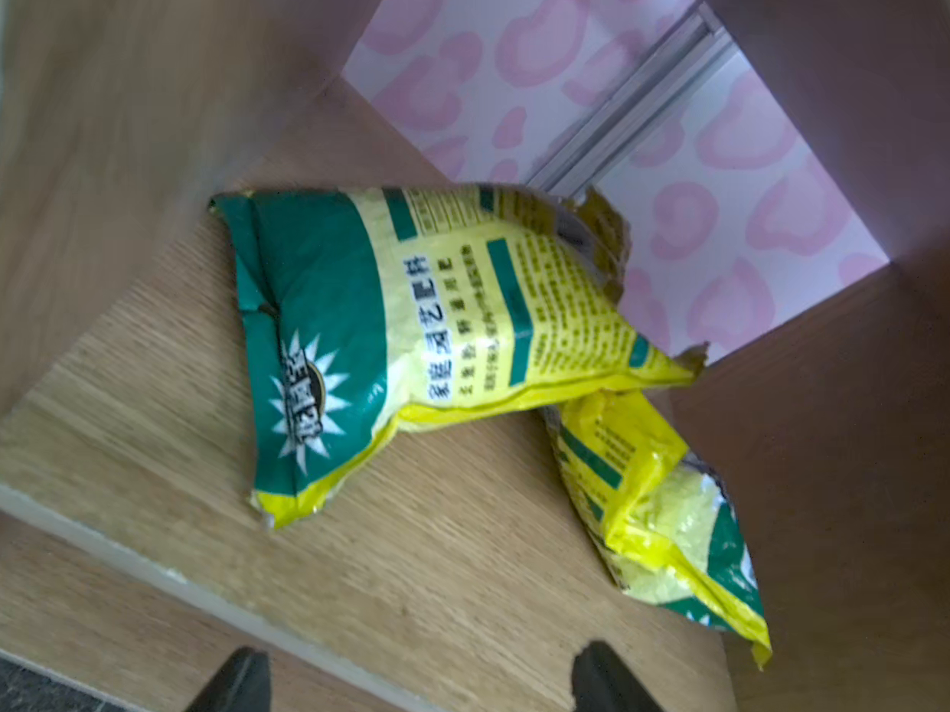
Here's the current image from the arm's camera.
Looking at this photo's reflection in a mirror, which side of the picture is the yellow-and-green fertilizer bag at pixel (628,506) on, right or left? left
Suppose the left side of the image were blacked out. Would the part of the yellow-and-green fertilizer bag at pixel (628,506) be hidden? no
